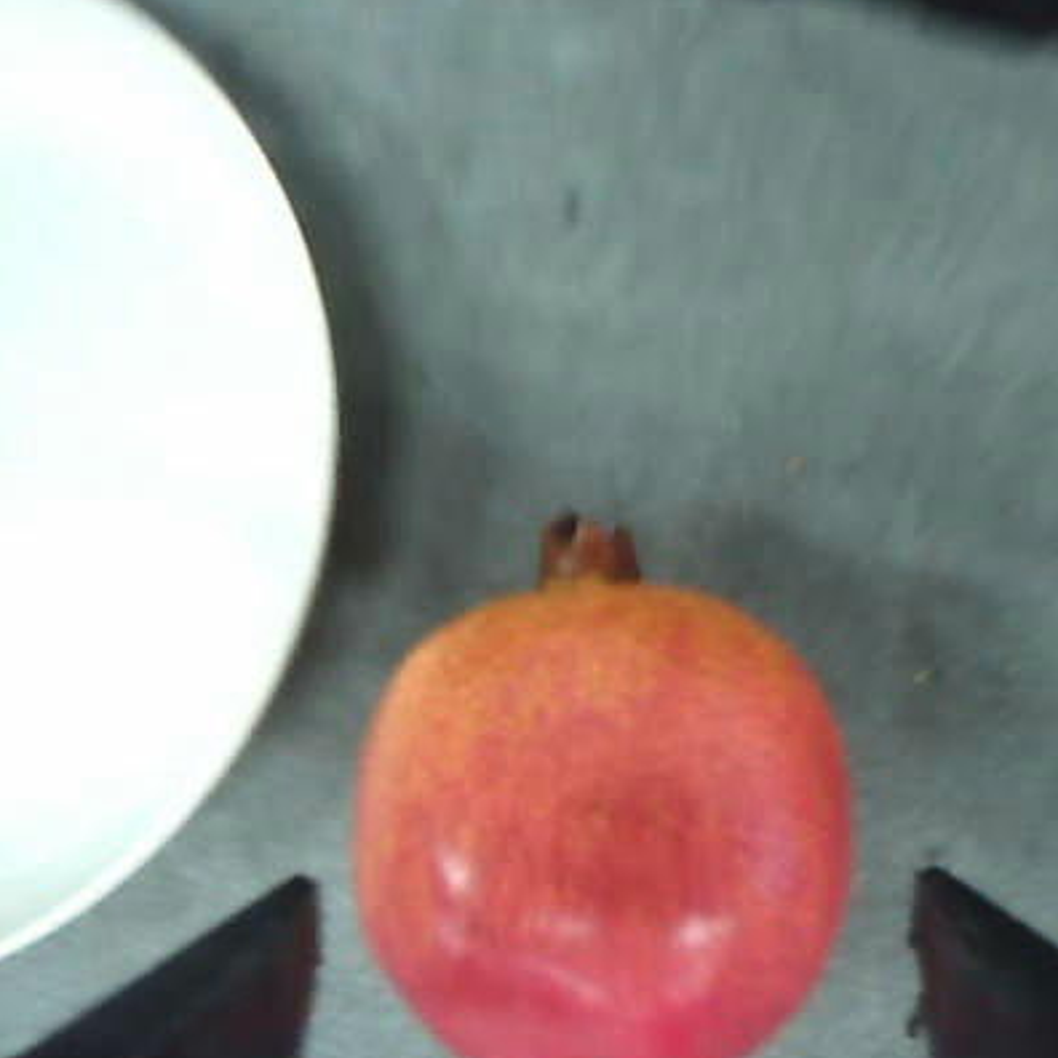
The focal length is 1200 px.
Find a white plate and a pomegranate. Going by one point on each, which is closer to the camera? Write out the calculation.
White plate: pixel (44, 420), depth ≈ 24.2 cm
Pomegranate: pixel (602, 794), depth ≈ 15.4 cm
Comparison: 15.4 < 24.2
Answer: pomegranate
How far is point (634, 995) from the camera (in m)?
0.151
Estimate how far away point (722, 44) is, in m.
0.232
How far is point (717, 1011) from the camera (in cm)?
15.5
